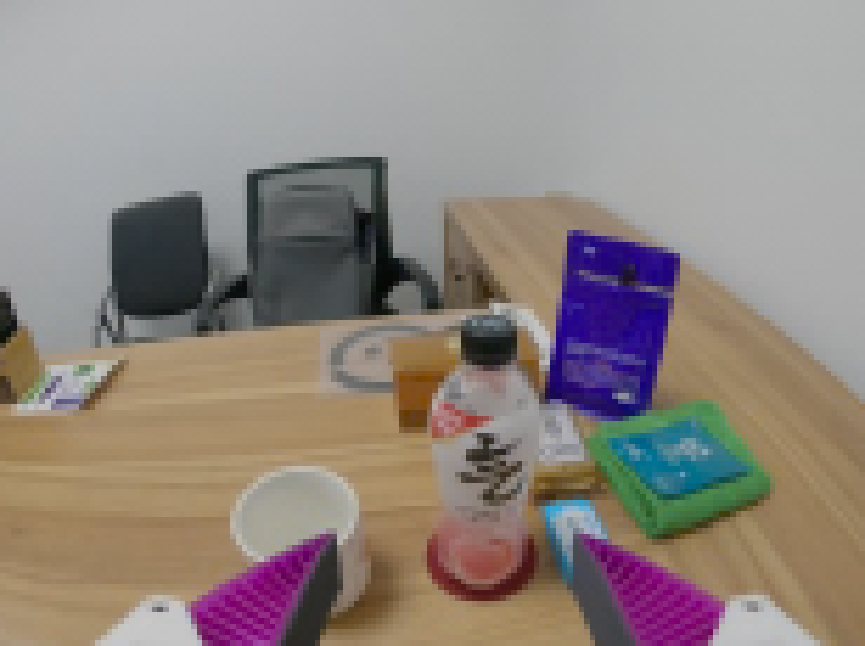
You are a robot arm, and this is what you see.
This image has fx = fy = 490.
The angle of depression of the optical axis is 27°.
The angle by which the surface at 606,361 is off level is 77°.
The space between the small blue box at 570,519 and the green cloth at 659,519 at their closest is 0.035 m.
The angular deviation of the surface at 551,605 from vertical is 90°.
